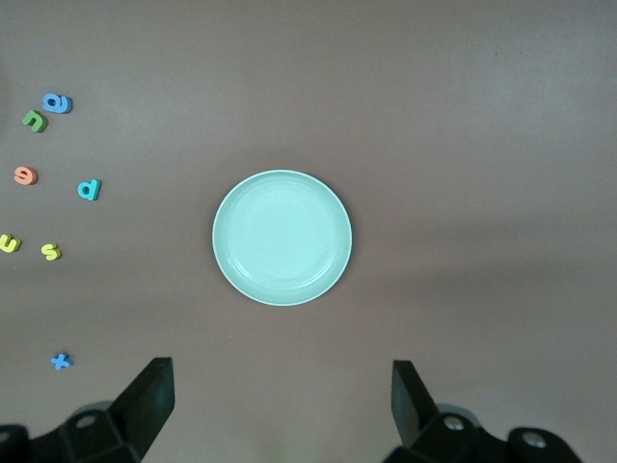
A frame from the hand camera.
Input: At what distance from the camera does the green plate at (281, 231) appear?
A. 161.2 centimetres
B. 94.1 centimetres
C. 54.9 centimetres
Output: C
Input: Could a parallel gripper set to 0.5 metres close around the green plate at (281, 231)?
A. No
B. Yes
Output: B
